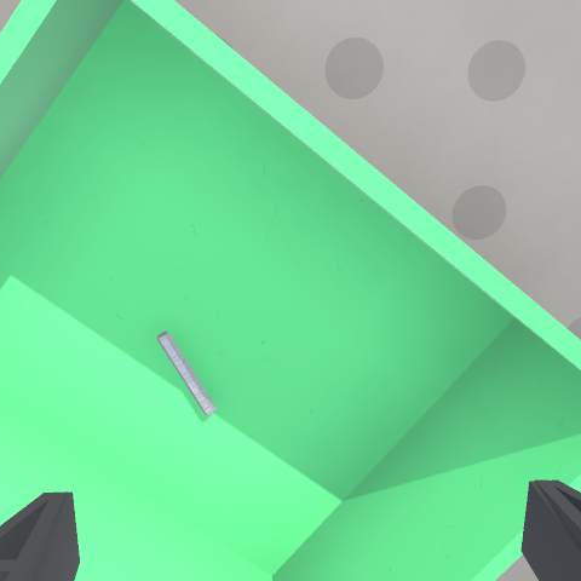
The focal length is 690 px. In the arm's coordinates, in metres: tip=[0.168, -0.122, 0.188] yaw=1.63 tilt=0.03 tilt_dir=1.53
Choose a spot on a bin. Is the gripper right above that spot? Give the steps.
Bin: pixel (257, 288)
Spot straight below the gripper: (257, 310)
Error right in the picture ≈ -0.001 m
Error up in the picture ≈ 0.007 m
Picture right, in the arm's axes = (cos(yaw), sin(yaw)) = (cos(1.63), sin(1.63)) = (-0.059, 0.998)
Picture up, in the arm's axes = (-sin(yaw), cos(yaw)) = (-0.998, -0.059)
Move = error right × picture right + error up × picture up = -0.001 × (-0.059, 0.998) + 0.007 × (-0.998, -0.059) = (-0.007, -0.001) m
Target = tip + move = (0.168, -0.122) + (-0.007, -0.001) = (0.161, -0.123) m
Distance to move = √((-0.007)² + (-0.001)²) = 0.007 m
Lined up (within 0.02 m)? 0.007 < 0.02, so yes
